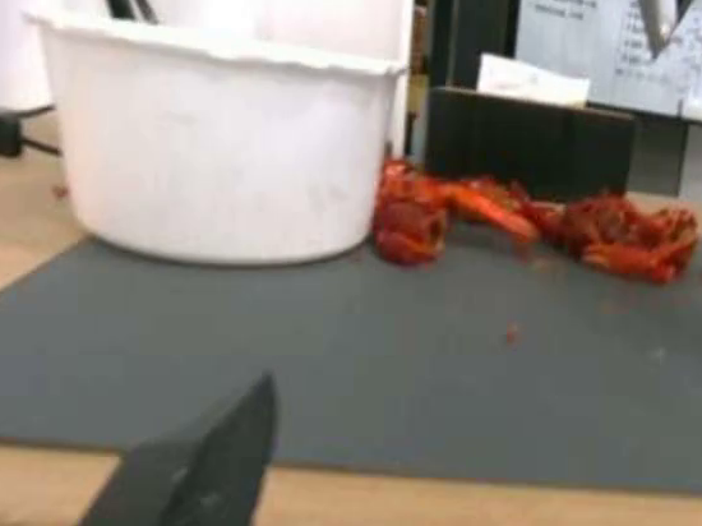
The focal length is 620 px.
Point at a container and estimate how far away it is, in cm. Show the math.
Location: (217, 147)
Endpoints: (60, 124), (378, 175)
Span in the image = sqrt((378 - 60)**2 + (175 - 124)**2) = 322 px
Real span ~ 17.9 cm
Distance from the camera = focal length * real span / span in the image = 620 * 17.9 / 322 = 34.5 cm
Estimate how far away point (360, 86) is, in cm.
35.2
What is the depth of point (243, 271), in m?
0.349
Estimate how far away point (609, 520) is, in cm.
20.0
